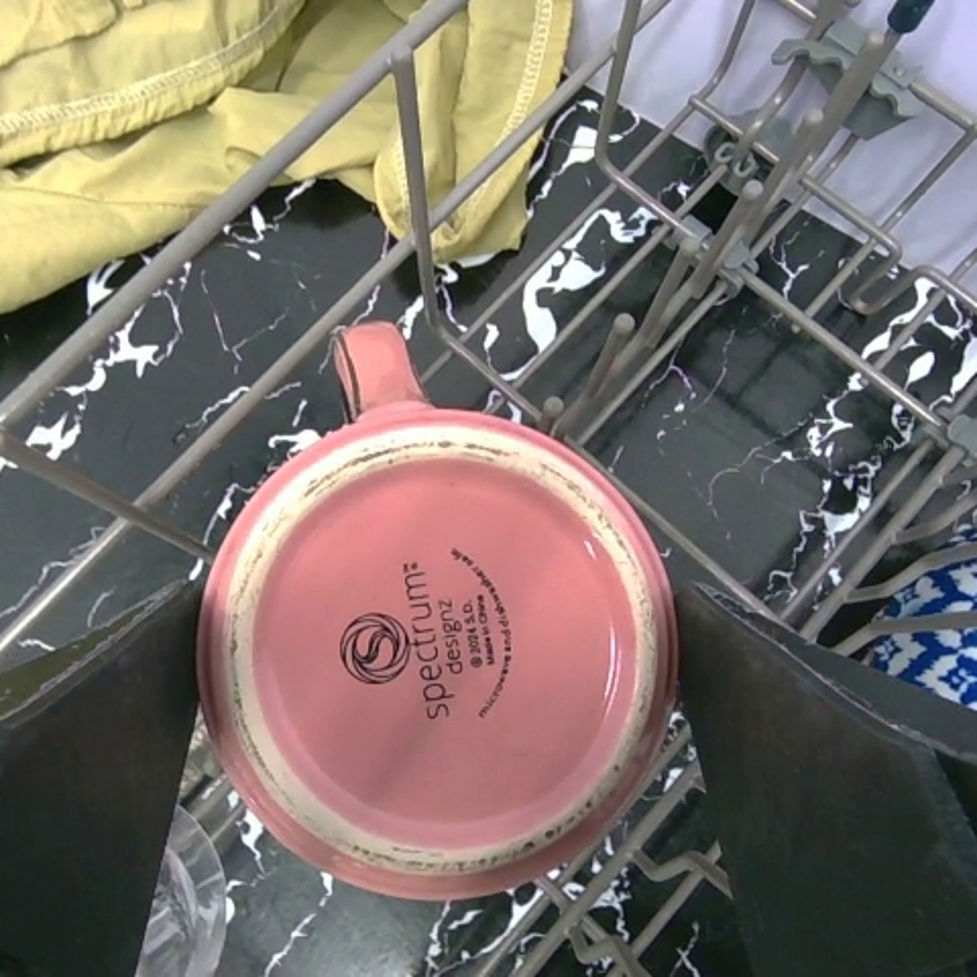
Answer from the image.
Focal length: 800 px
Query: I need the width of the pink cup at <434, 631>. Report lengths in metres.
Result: about 0.083 m
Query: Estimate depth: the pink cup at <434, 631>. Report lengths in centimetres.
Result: about 13.8 cm
